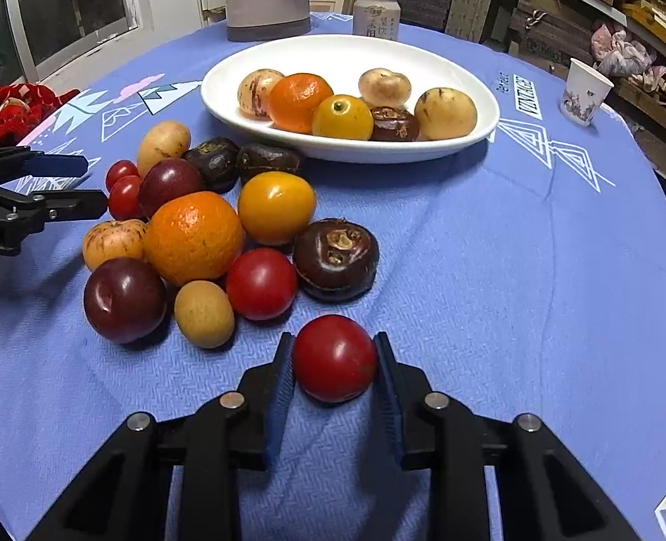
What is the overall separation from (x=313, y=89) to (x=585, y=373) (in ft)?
0.771

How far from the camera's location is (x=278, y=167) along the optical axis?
0.158 m

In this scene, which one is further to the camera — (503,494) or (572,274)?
(572,274)

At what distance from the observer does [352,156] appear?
16.9cm

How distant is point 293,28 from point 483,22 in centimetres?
102.8

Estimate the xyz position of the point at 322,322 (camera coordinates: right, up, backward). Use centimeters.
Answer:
(-0.4, -1.9, -11.0)

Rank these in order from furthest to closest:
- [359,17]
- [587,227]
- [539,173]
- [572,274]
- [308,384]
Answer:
1. [359,17]
2. [539,173]
3. [587,227]
4. [572,274]
5. [308,384]

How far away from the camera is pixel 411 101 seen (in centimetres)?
25.3

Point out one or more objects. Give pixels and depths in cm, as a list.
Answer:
- white dish (480,135): 17.4 cm
- blue tablecloth (515,287): 14.9 cm
- red tomato (334,358): 10.0 cm

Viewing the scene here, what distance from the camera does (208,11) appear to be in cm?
105.2

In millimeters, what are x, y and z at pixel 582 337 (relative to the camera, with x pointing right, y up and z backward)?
(140, -39, -130)

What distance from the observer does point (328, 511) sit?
0.299 ft

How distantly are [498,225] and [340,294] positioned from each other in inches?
4.53

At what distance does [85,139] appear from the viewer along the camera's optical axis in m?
0.242

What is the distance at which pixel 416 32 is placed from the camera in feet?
1.488

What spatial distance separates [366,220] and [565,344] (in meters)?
0.133

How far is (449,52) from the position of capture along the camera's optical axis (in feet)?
1.276

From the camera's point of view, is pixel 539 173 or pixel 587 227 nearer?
pixel 587 227
